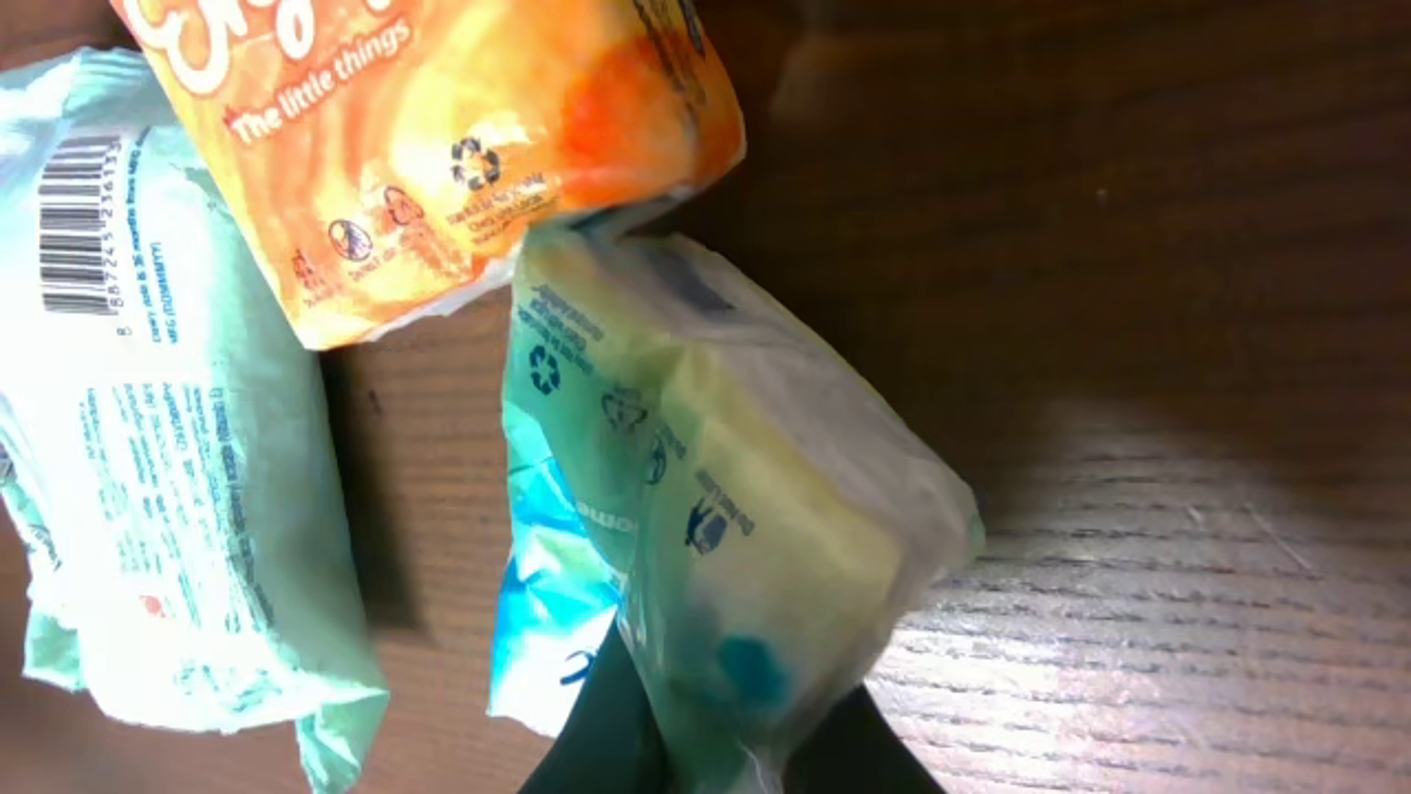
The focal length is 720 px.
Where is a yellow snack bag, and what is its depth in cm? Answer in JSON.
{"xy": [408, 124], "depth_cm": 6.6}
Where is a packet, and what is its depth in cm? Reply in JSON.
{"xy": [173, 497], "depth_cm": 10.0}
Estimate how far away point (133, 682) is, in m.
0.120
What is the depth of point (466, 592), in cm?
13.1
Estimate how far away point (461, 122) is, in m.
0.065
